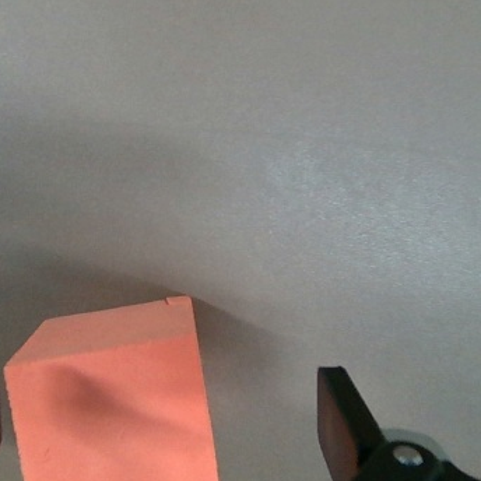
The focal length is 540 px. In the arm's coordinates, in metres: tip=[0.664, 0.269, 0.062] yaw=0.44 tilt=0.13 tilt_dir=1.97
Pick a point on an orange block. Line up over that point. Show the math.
Orange block: at (113, 414)
Where the gripper would land: (161, 361)
Error right in the picture ≈ -0.015 m
Error up in the picture ≈ -0.016 m
Picture right, in the arm's axes = (cos(yaw), sin(yaw)) = (cos(0.44), sin(0.44)) = (0.905, 0.426)
Picture up, in the arm's axes = (-sin(yaw), cos(yaw)) = (-0.426, 0.905)
Move = error right × picture right + error up × picture up = -0.015 × (0.905, 0.426) + (-0.016) × (-0.426, 0.905) = (-0.007, -0.021) m
New position = tip + move = (0.664, 0.269) + (-0.007, -0.021) = (0.657, 0.248) m
Length of the move = √((-0.007)² + (-0.021)²) = 0.022 m
Lined up already (within 0.02 m)? 0.022 ≥ 0.02, so no
